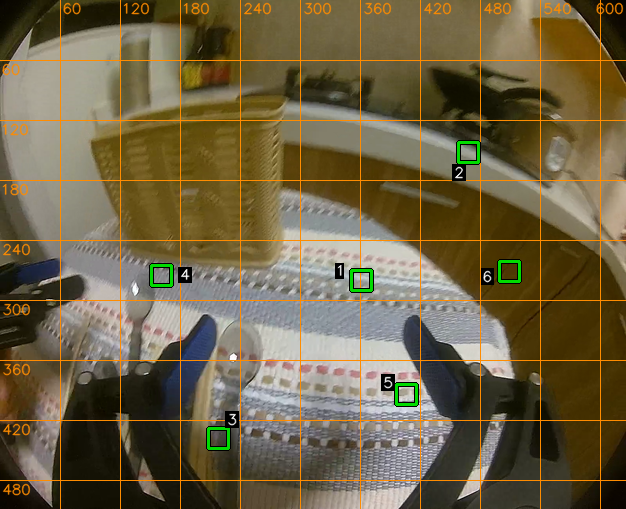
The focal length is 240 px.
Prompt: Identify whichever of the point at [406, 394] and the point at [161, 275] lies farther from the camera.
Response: The point at [161, 275] is deeper.

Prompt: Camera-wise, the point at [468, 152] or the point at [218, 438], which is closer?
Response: Should be the point at [218, 438].

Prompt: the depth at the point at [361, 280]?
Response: I'd estimate 228 mm.

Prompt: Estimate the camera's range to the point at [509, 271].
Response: The depth is 435 mm.

